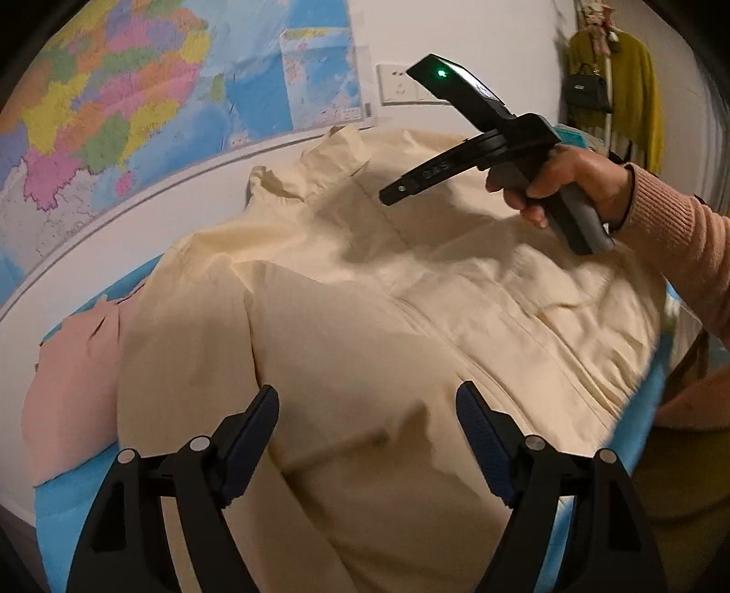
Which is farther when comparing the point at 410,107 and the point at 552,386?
the point at 410,107

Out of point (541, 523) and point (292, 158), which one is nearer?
point (541, 523)

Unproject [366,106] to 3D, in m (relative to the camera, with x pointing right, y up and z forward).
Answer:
(0.005, 0.335, 0.360)

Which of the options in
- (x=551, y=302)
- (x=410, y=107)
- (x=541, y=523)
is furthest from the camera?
(x=410, y=107)

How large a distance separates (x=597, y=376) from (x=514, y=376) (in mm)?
78

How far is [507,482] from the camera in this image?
0.200 feet

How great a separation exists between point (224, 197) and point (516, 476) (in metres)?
0.421

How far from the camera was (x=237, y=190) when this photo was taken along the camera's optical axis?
13.42 inches

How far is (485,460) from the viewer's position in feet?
0.252

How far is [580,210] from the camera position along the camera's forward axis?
6.10 inches

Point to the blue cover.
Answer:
(64, 511)

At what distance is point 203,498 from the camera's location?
0.158 ft

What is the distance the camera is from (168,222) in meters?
0.303

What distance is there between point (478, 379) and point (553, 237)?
0.175 metres

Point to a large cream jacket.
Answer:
(374, 319)

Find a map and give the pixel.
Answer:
(114,114)

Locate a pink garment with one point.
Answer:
(73, 379)

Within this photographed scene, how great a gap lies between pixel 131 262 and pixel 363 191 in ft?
1.141

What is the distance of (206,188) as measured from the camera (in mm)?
312

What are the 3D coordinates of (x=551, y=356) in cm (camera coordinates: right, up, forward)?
(13.7, -3.1, 17.0)

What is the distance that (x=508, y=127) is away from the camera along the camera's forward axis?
0.145m

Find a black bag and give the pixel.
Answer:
(589, 91)
